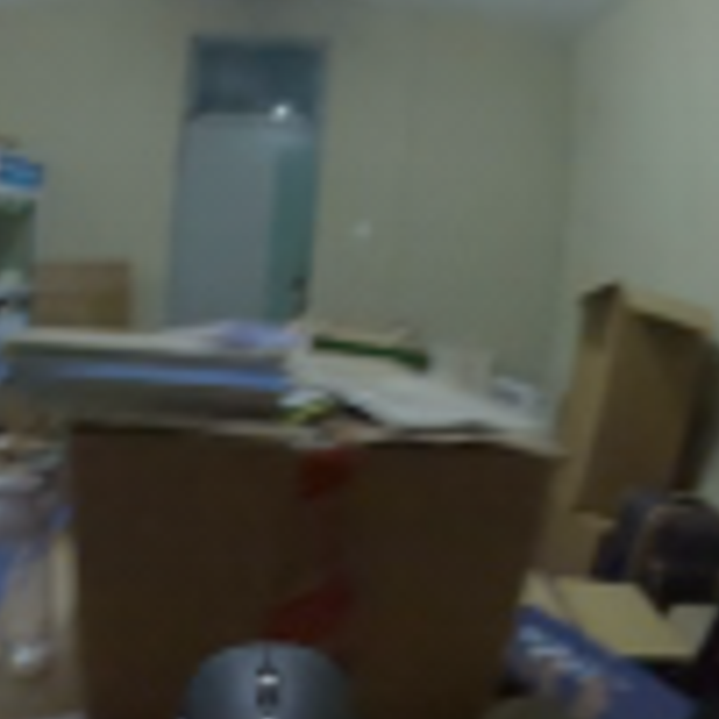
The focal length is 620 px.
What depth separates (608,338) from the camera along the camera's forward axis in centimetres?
208.9

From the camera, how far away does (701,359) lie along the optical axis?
7.198 ft

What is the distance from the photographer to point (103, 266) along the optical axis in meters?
3.162

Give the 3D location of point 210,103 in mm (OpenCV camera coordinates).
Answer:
(-857, -1671, 3648)

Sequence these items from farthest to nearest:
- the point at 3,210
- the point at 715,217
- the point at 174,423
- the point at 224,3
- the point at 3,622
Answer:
1. the point at 224,3
2. the point at 3,210
3. the point at 715,217
4. the point at 3,622
5. the point at 174,423

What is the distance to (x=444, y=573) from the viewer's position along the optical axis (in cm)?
50.5

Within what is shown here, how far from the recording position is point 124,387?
0.461 m

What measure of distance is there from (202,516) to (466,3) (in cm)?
425.0

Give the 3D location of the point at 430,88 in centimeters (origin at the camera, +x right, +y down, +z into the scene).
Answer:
(50.7, -176.0, 372.0)

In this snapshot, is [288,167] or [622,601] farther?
[288,167]

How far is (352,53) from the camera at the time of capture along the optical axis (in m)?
3.664

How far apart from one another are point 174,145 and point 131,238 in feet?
2.139

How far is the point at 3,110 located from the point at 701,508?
4428 millimetres

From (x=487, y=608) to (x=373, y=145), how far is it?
3.564 m

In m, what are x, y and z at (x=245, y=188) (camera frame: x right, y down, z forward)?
(-0.653, -1.073, 3.701)

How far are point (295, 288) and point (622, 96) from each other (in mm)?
2299

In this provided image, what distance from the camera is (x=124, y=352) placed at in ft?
1.598

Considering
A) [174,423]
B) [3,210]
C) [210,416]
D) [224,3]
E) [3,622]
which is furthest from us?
[224,3]

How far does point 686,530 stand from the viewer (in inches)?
64.15

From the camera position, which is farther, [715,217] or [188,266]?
[188,266]

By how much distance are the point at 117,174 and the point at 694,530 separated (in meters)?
3.605

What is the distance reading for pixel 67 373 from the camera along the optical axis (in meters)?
0.456

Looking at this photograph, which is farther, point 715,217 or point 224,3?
point 224,3
